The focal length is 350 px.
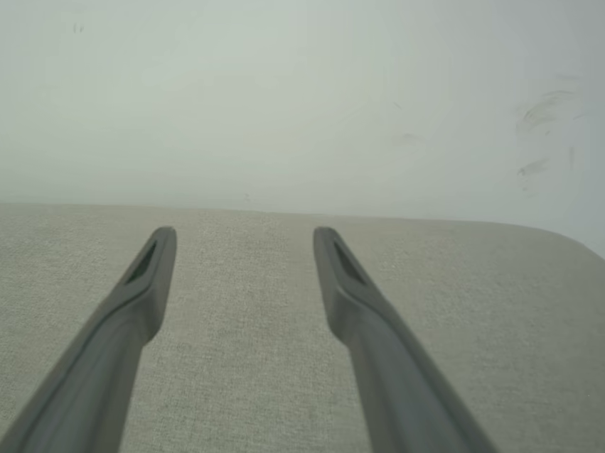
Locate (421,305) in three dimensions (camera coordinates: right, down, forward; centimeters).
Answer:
(10.7, 7.3, 34.5)

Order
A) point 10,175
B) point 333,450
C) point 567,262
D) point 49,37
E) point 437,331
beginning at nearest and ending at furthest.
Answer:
point 333,450 → point 437,331 → point 567,262 → point 49,37 → point 10,175

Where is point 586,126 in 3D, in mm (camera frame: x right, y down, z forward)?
(431, -154, 590)

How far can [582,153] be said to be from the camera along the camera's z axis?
2.002 ft

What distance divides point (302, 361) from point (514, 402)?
151 mm

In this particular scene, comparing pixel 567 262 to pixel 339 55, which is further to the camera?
pixel 339 55

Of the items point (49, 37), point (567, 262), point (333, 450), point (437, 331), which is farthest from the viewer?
point (49, 37)

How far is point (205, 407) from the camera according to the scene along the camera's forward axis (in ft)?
0.783

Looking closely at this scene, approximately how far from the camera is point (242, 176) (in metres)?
0.636

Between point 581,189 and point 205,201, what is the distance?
2.135 ft

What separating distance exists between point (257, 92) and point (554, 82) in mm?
441

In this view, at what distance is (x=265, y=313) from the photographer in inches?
12.46

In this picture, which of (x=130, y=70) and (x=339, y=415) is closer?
(x=339, y=415)

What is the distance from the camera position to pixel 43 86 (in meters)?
0.549

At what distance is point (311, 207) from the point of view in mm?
668

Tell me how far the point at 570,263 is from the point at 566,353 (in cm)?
16.1

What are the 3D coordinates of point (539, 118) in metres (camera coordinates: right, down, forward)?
(0.360, -0.166, 0.583)

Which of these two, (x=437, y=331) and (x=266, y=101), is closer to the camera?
(x=437, y=331)

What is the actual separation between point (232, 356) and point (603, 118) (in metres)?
0.653

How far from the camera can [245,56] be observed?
53.3cm

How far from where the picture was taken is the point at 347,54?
535 millimetres

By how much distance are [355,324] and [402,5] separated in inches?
21.90

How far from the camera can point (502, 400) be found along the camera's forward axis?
273 millimetres
